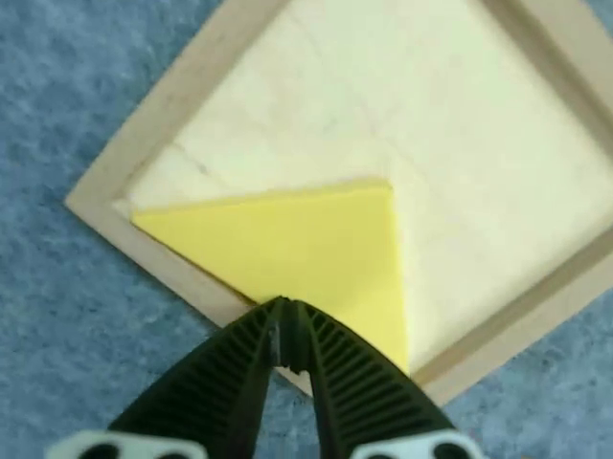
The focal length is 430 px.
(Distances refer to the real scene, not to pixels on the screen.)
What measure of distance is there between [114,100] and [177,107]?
1.9 cm

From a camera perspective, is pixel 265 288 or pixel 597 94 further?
pixel 265 288

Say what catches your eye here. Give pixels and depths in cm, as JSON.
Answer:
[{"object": "square wooden tray", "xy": [144, 144], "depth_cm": 10.5}, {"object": "yellow triangle", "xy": [298, 249], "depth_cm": 11.7}]

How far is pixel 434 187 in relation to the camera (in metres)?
0.113

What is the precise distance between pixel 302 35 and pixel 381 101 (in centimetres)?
2.4

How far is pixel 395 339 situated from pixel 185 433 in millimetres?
69

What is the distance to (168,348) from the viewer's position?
13.4cm

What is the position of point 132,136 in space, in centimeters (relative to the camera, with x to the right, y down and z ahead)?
(-4.4, -2.3, 10.4)

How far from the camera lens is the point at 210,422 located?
80 millimetres

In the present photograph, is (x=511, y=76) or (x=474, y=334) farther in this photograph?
(x=474, y=334)

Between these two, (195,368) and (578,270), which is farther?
(578,270)

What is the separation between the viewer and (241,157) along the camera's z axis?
111mm

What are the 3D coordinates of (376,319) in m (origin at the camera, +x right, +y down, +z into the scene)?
(0.017, 0.026, 0.125)

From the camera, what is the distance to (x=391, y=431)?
0.079 m

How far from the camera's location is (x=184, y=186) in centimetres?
11.4

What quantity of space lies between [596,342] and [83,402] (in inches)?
6.44

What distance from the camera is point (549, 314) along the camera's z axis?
0.119m

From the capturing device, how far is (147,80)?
0.107m
